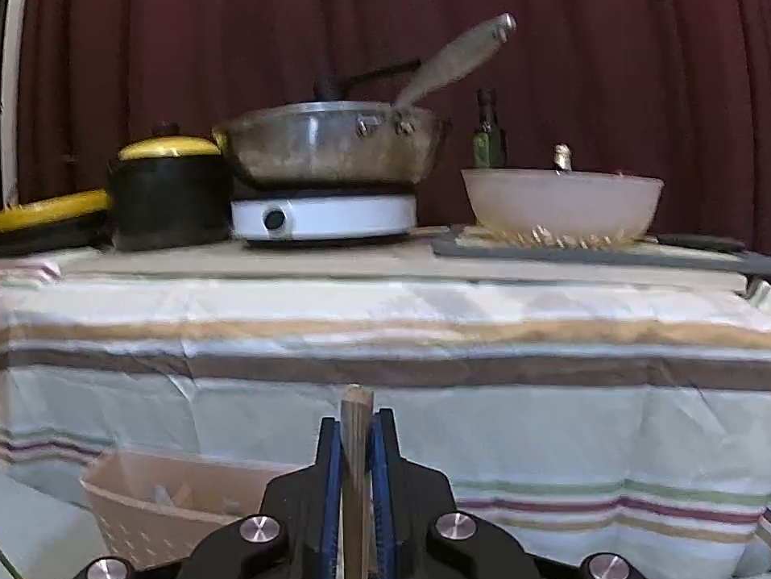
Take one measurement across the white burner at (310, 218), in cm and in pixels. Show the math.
Real size ≈ 23.7 cm
Edges: (233, 221), (416, 214)
Size in the image = √((416 − 233)² + (221 − 214)²) = 183 px
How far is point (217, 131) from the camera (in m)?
0.617
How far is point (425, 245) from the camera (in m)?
0.606
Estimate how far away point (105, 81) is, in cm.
102.0
